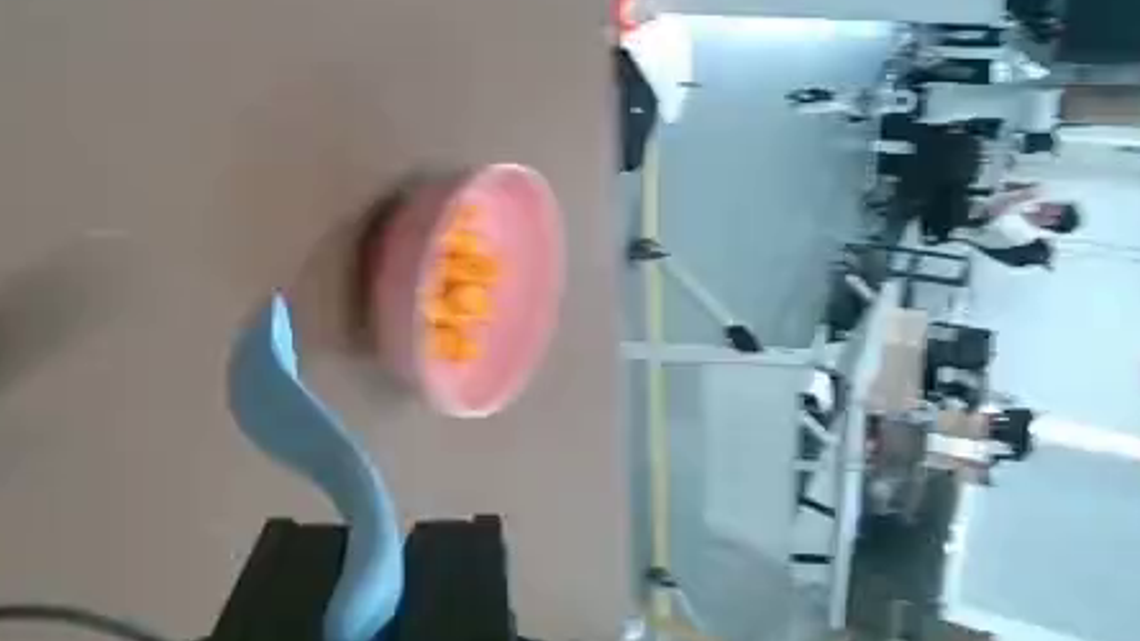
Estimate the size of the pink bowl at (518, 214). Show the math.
Real span ≈ 13.0 cm
Edges: (467, 173), (467, 416)
Apparent span = 416 - 173 = 243 px
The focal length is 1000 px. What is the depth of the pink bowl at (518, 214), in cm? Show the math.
Depth = focal length × real span / apparent span = 1000 × 13.0 / 243 = 53.5 cm
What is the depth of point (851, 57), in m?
5.871
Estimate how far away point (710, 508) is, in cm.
299.8
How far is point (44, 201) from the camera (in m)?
0.344
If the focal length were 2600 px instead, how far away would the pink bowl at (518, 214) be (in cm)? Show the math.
Depth = focal length × real span / apparent span = 2600 × 13.0 / 243 = 139.1 cm
